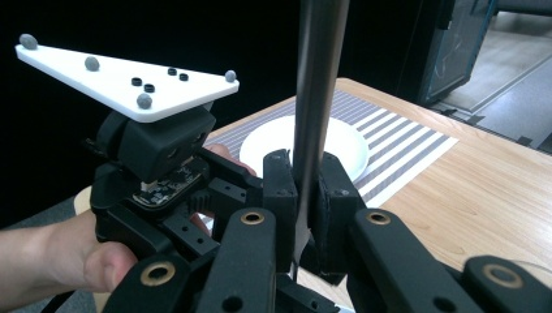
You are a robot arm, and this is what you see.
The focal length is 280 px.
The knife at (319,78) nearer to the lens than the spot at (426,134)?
yep

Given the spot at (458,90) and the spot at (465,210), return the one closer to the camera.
the spot at (465,210)

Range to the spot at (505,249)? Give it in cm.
about 30.8 cm

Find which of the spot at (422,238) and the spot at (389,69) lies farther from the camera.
the spot at (389,69)

